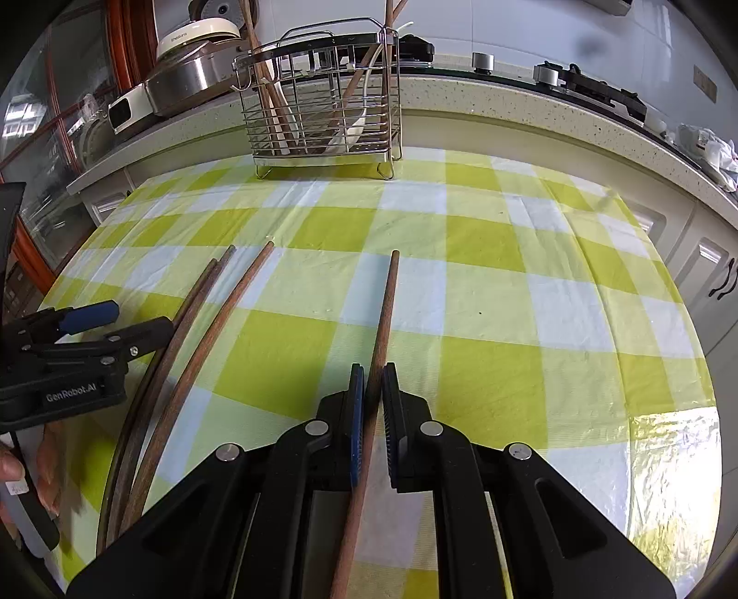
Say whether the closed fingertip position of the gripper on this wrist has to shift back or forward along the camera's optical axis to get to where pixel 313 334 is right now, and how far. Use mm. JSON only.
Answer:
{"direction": "forward", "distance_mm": 22}

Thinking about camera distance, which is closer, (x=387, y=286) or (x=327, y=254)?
(x=387, y=286)

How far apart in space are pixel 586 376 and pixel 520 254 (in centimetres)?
9.9

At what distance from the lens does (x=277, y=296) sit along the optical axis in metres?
0.171

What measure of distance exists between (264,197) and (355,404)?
24.3 cm

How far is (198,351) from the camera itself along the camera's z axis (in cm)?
14.4

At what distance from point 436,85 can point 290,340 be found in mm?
291

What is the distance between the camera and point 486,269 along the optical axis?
17.4 cm

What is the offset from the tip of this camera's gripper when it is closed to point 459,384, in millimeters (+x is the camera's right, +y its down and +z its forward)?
(41, 2, -1)

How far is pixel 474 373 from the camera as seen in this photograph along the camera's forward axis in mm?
131

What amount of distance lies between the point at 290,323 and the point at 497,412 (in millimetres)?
119

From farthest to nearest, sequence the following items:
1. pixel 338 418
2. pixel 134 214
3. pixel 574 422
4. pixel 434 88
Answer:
1. pixel 134 214
2. pixel 434 88
3. pixel 574 422
4. pixel 338 418

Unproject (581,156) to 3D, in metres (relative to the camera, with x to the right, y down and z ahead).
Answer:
(0.269, -0.189, 0.250)

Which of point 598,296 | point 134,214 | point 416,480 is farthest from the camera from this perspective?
point 134,214

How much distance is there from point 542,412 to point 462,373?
0.046 meters

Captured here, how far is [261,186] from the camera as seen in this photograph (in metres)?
0.277

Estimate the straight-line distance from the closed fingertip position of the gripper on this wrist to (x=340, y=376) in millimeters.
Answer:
17

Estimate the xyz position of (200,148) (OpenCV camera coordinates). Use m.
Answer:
(-0.281, -0.259, 0.356)

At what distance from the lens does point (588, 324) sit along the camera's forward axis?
0.462ft

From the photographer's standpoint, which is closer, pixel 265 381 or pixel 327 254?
pixel 265 381

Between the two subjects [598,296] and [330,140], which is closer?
[598,296]

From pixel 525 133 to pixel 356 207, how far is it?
0.233m

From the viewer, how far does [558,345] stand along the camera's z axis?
0.442 ft

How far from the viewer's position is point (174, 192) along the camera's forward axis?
0.319m

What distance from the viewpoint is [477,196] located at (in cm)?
23.5

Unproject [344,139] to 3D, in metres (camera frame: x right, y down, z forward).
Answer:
(-0.025, -0.156, 0.236)

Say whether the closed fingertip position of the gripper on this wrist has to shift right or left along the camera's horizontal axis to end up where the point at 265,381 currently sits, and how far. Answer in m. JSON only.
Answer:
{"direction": "left", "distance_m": 0.055}
